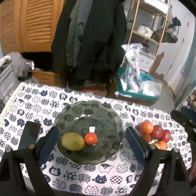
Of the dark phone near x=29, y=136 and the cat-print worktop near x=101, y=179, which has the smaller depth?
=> That would be the cat-print worktop.
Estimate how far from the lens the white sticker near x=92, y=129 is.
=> It's 34.3 centimetres away.
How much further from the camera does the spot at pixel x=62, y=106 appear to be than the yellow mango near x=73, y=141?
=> The spot at pixel x=62, y=106 is 13.1 centimetres farther back.
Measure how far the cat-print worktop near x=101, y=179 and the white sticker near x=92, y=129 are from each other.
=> Looks like 19.7 centimetres.
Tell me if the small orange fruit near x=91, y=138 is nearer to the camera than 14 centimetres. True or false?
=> false
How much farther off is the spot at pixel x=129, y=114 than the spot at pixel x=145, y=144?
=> 32.0 centimetres more distance.
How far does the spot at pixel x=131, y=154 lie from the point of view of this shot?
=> 28.3 centimetres or so.
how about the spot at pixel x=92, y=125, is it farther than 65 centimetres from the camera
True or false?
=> false
